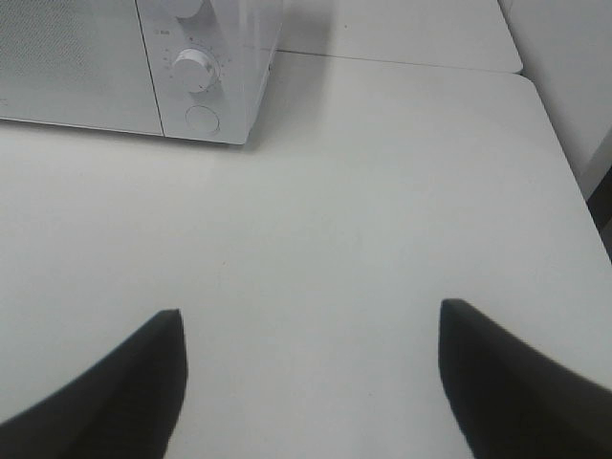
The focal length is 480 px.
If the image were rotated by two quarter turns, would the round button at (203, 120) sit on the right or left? right
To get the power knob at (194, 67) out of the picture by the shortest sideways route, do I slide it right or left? left
